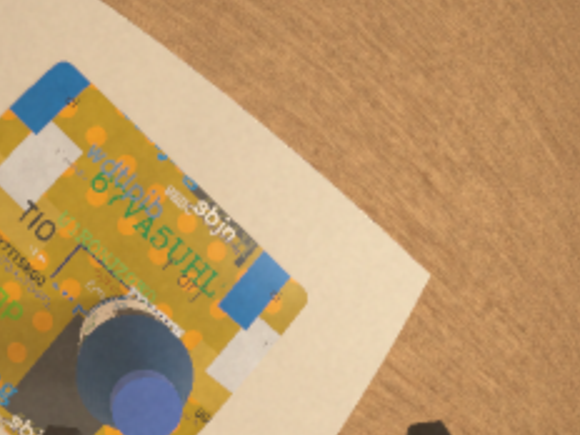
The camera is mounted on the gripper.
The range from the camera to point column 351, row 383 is 40.8 cm.
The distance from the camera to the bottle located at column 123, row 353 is 19.4 cm.
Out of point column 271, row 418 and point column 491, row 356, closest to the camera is point column 271, row 418.
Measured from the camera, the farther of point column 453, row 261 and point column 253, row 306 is point column 453, row 261.
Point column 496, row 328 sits 172.3 cm from the camera.
